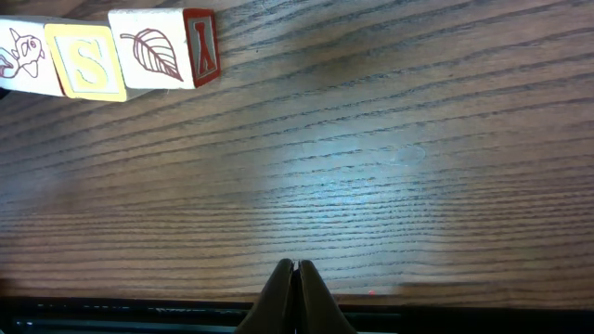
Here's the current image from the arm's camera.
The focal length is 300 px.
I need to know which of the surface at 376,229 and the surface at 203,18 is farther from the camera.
The more distant is the surface at 376,229.
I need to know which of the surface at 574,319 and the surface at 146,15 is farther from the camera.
The more distant is the surface at 574,319.
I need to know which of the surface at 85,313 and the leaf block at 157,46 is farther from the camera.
The more distant is the surface at 85,313.
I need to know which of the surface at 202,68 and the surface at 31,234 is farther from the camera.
The more distant is the surface at 31,234.
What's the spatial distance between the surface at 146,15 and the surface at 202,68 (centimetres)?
Estimated: 2.7 cm.
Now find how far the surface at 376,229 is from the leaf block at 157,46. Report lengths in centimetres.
I'd say 14.3 cm.
